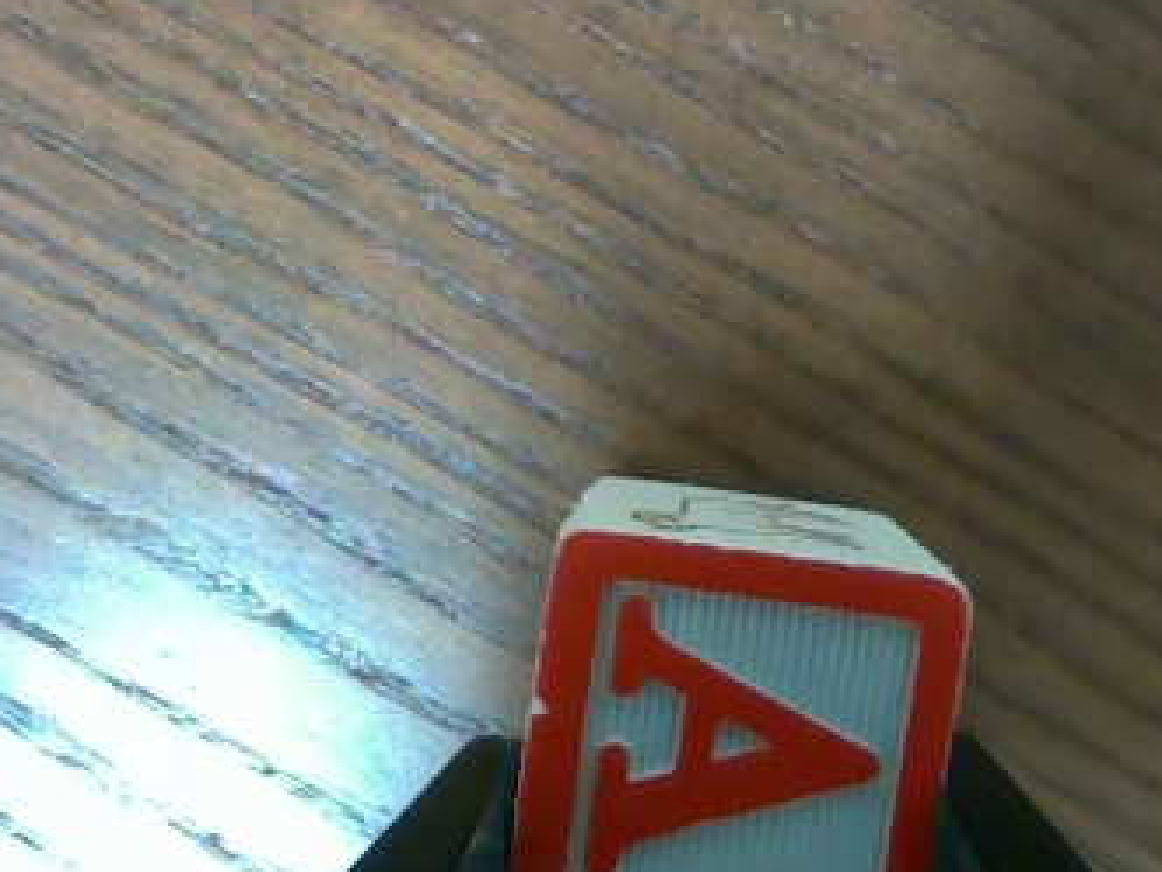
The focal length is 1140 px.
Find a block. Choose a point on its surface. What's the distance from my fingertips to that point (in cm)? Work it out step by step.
Where the fingertips would meet: pixel (698, 796), depth: about 9.5 cm
Block: pixel (757, 621), depth: about 7.8 cm
Forward = object depth - fingertip depth = 7.8 - 9.5 = -1.7 cm
Right of the fingertips: about 0.4 cm
Down from the fingertips: about -1.8 cm
Total distance = sqrt(forward^2 + right^2 + down^2) = sqrt((-1.7)^2 + 0.4^2 + (-1.8)^2) = 2.5 cm
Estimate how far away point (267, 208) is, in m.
0.106
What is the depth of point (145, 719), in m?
0.106
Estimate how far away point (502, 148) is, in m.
0.108
